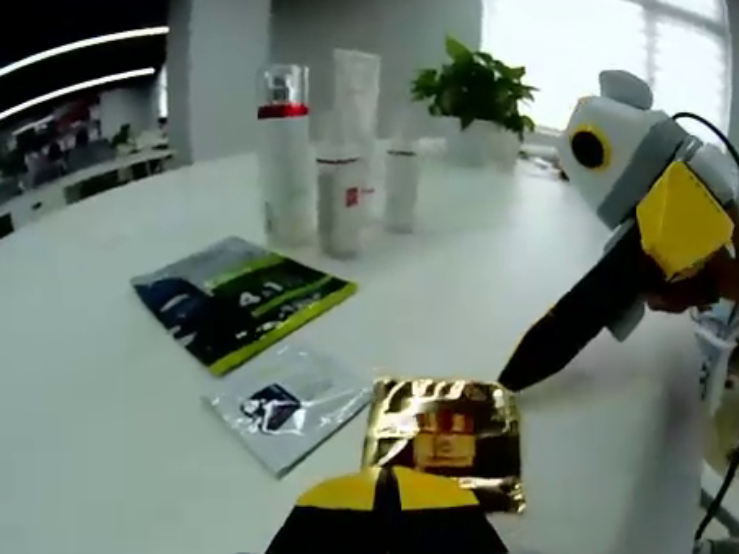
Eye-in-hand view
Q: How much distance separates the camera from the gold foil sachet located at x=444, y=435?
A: It's about 5.2in away.
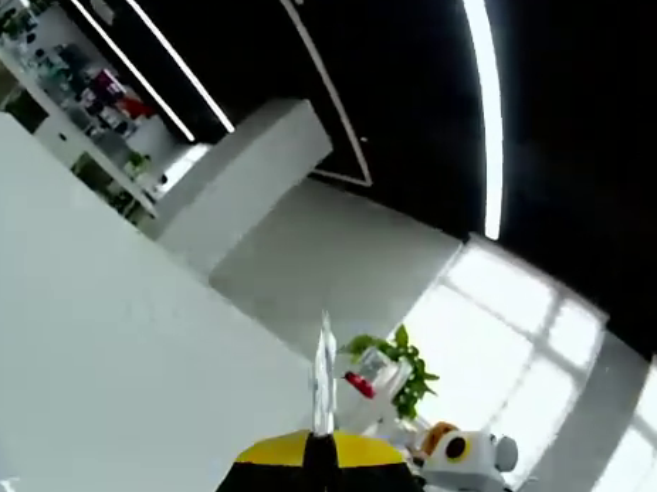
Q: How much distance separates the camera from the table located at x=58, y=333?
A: It's about 5.8in away.
